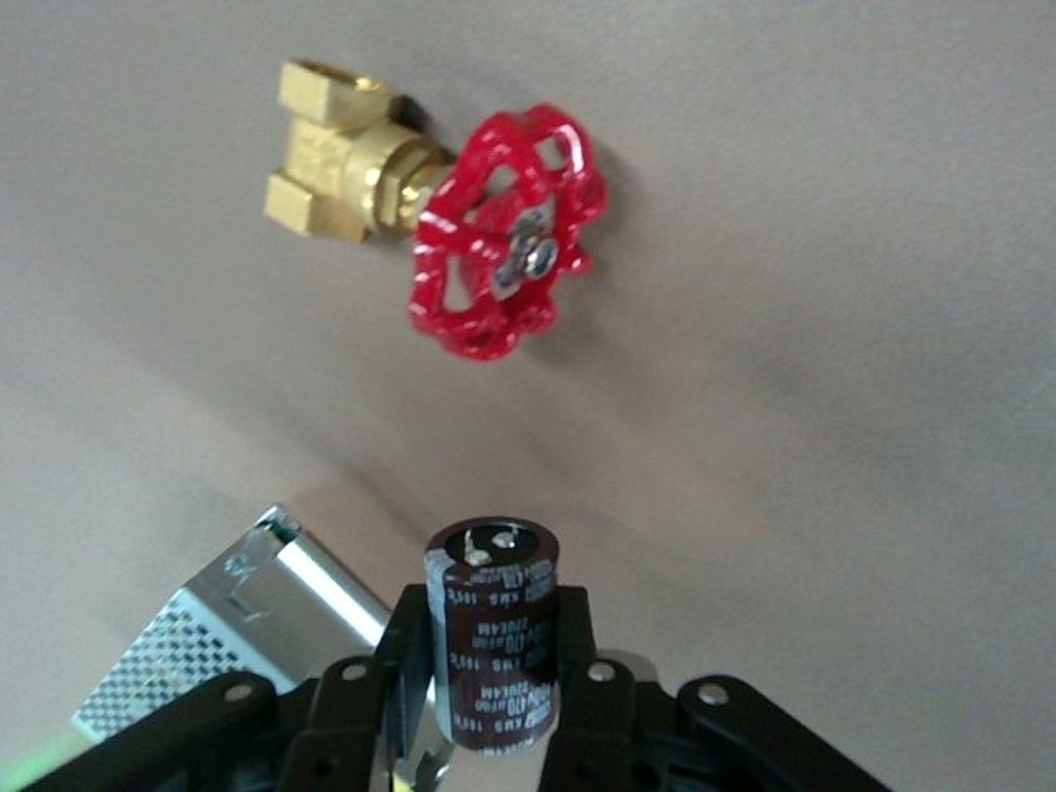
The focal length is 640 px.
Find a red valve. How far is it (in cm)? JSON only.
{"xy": [494, 230], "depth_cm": 11.1}
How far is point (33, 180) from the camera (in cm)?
19.0
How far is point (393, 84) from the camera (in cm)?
14.9
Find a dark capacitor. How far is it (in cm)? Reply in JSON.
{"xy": [490, 636], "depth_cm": 13.5}
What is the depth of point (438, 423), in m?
0.183
